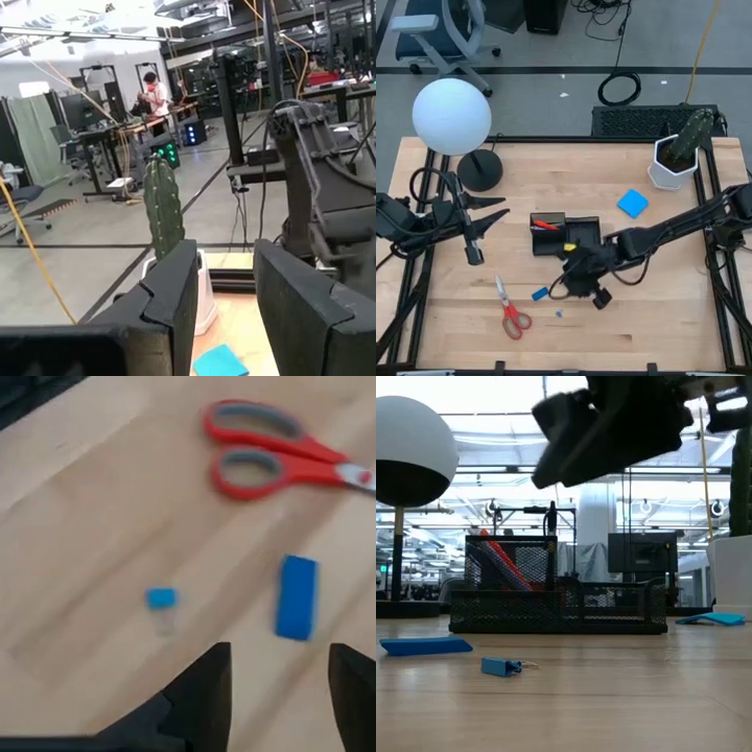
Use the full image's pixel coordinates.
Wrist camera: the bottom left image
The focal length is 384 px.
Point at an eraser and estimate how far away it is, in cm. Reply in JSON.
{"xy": [296, 596], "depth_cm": 21.8}
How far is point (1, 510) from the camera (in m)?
0.210
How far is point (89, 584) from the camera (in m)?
0.205
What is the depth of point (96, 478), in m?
0.227
